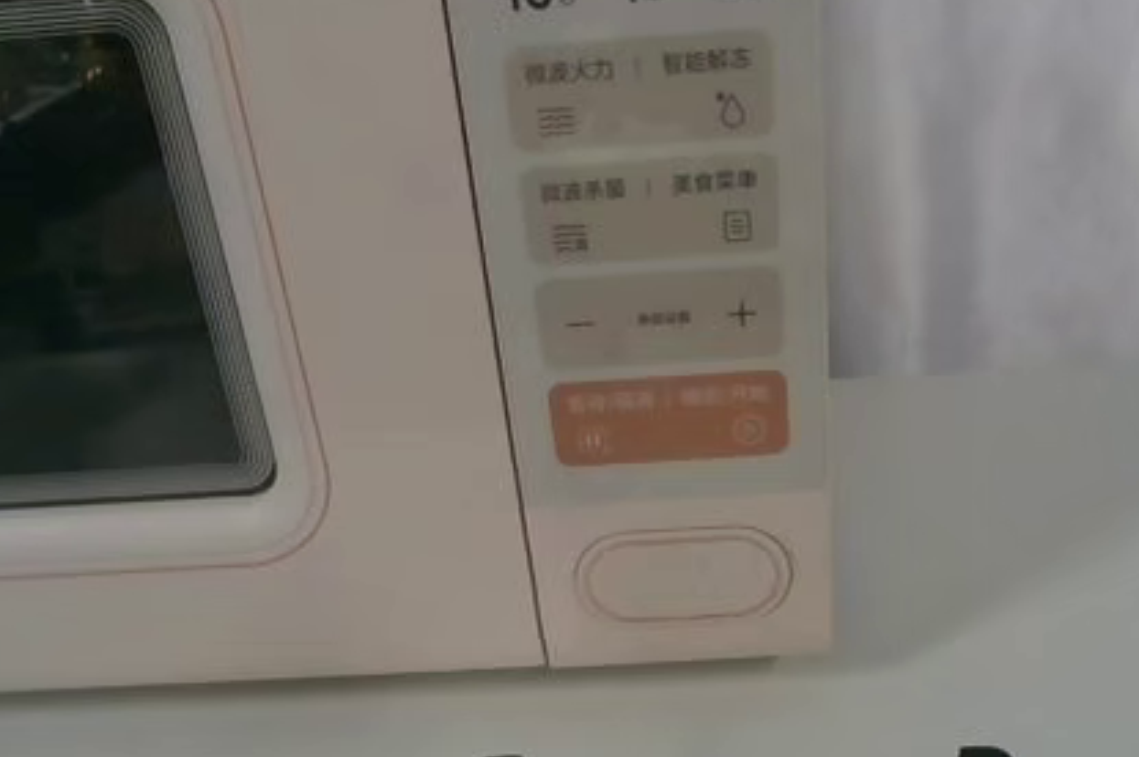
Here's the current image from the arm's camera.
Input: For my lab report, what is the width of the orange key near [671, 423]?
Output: about 2.3 cm
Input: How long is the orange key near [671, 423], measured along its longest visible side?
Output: about 5.9 cm
